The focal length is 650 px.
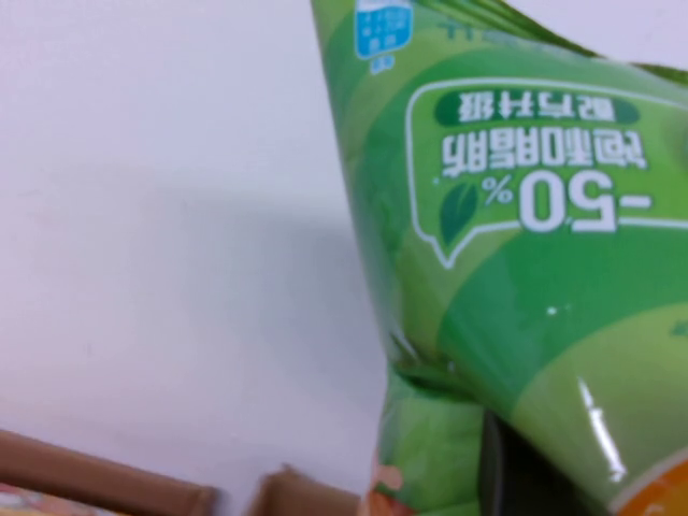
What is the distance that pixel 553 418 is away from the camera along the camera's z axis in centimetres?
8.7

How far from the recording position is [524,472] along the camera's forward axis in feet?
0.292

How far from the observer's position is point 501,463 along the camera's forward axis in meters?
0.092

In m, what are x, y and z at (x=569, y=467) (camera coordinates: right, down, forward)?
(0.030, 0.026, 0.087)

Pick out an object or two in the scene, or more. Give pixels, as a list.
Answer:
- glossy plastic green chip bag [505,269]

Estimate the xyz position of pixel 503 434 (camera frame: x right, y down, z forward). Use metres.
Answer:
(0.024, 0.024, 0.097)

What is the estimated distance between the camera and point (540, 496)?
0.275ft

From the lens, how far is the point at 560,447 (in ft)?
0.285

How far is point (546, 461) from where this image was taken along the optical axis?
0.295 ft

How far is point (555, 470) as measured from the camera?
0.289ft

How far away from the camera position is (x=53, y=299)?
1.004 ft
